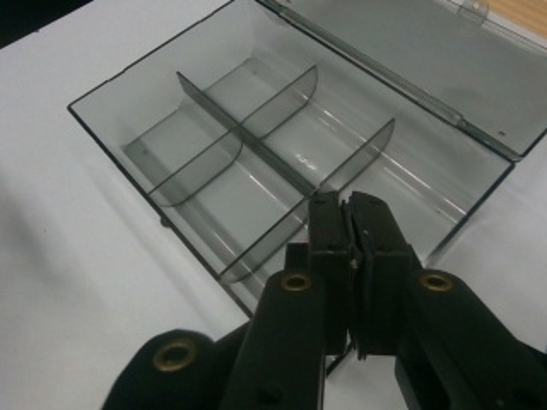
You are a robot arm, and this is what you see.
The direct distance between the point at (426, 333) and the hinged lid at pixel (458, 58) works out to 23.9 centimetres.
The direct distance between the point at (382, 279) and the open box at pixel (288, 161) works out to 15.1 centimetres.
The direct distance between the point at (43, 127) and the point at (527, 240) works out to 30.6 centimetres.
The direct distance between the point at (419, 125) and the point at (19, 337) works out to 23.6 centimetres.
From where the picture was taken, the open box at pixel (288, 161) is about 21.9 centimetres away.
In camera coordinates, the hinged lid at pixel (458, 58) has a depth of 24.0 centimetres.
Looking through the camera, the point at (2, 105) is about 28.1 centimetres away.
The depth of the point at (19, 337) is 19.8 centimetres.
